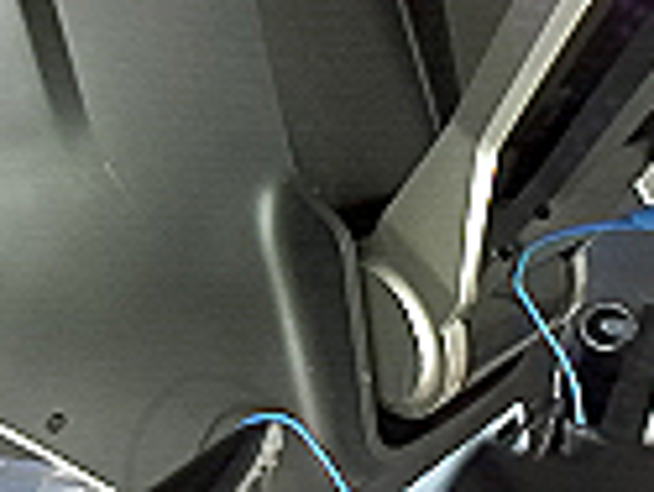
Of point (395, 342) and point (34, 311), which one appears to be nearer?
point (34, 311)

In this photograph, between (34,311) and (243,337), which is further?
(243,337)

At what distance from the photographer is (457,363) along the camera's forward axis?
0.281 m

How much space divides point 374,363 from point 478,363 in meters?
0.070

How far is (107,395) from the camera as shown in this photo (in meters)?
0.254

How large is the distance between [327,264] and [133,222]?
117 millimetres

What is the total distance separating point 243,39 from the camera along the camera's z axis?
0.306 m

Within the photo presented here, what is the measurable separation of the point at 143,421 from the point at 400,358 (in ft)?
0.516

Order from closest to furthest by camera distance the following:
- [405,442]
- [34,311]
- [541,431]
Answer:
1. [34,311]
2. [405,442]
3. [541,431]

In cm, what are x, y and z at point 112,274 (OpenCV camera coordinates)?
(-11.8, 1.6, 25.8)

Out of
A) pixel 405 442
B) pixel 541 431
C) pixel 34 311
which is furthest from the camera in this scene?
pixel 541 431

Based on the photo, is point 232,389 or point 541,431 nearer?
point 232,389

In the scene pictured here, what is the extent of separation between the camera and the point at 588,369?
125.9 centimetres

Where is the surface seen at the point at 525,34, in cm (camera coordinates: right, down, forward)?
(9.1, -9.7, 21.6)

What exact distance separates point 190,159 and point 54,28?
9.3 centimetres

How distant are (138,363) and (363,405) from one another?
0.148 metres

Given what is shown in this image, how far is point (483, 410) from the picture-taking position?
44.3 centimetres

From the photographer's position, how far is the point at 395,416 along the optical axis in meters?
0.380

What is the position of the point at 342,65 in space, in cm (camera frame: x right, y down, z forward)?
(1.3, -14.9, 39.2)

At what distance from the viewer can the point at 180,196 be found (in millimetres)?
280

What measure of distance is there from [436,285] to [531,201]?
0.069m

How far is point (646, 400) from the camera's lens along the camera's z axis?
108.3 centimetres

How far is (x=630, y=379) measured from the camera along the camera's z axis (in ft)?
3.669
